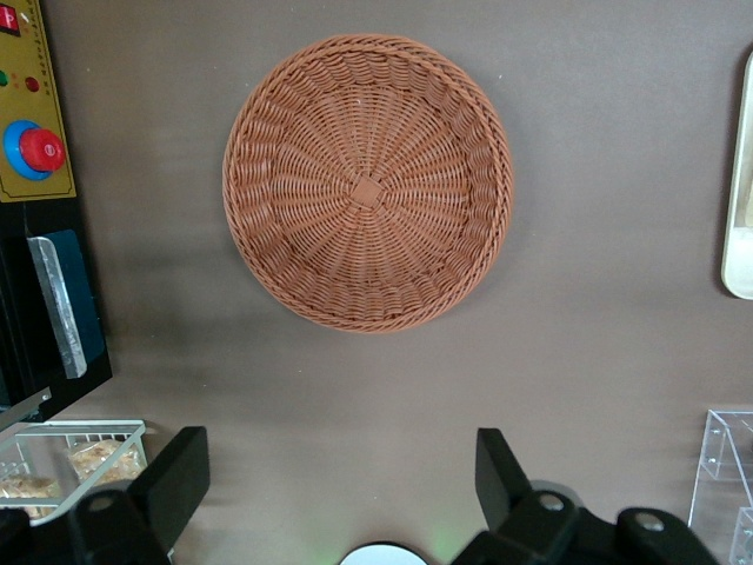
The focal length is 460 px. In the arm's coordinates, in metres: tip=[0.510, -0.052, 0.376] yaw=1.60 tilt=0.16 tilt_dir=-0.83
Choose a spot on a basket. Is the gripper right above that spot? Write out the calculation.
Basket: pixel (367, 183)
Where the gripper would land: (405, 250)
Gap right in the image ≈ -0.041 m
Gap up in the image ≈ 0.073 m
Image right, in the arm's axes = (cos(yaw), sin(yaw)) = (cos(1.60), sin(1.60)) = (-0.029, 1.000)
Image up, in the arm's axes = (-sin(yaw), cos(yaw)) = (-1.000, -0.029)
Move = gap right · image right + gap up · image up = -0.041 · (-0.029, 1.000) + 0.073 · (-1.000, -0.029) = (-0.072, -0.043) m
Target = tip + move = (0.510, -0.052) + (-0.072, -0.043) = (0.438, -0.095) m
Distance to move = √((-0.072)² + (-0.043)²) = 0.084 m
Lined up (within 0.02 m)? 0.084 ≥ 0.02, so no
